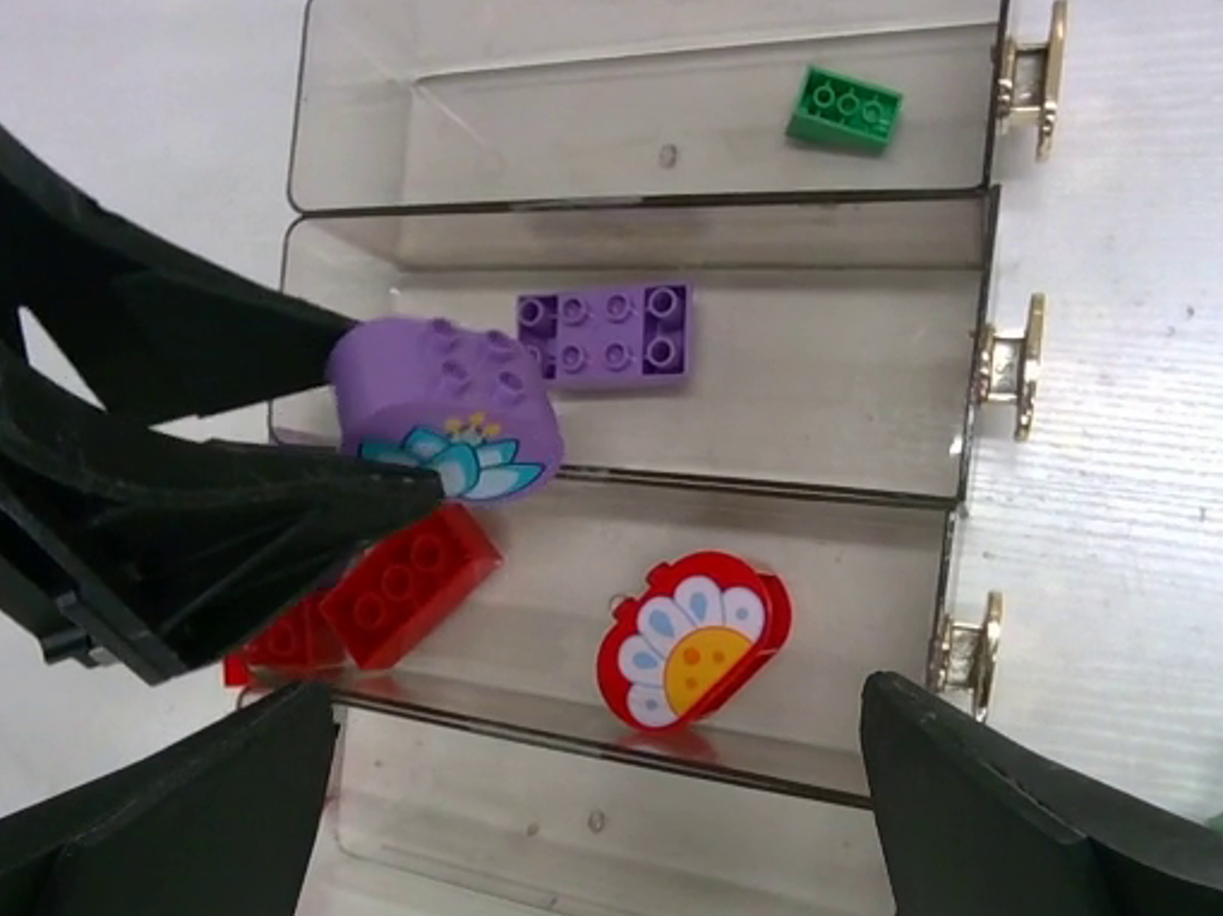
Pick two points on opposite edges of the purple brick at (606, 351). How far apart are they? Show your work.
True size: about 3.4 cm
Edges: (602, 288), (609, 388)
Size in the image = sqrt((609 - 602)^2 + (388 - 288)^2) = 100 px
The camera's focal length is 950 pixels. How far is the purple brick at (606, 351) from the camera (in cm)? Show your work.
Distance from the camera = focal length * true size / size in the image = 950 * 3.4 / 100 = 32.3 cm
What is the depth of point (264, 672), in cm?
37.0
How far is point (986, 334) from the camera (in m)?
0.255
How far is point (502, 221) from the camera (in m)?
0.307
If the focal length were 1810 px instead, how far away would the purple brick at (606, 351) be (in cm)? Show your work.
Distance from the camera = focal length * true size / size in the image = 1810 * 3.4 / 100 = 61.5 cm
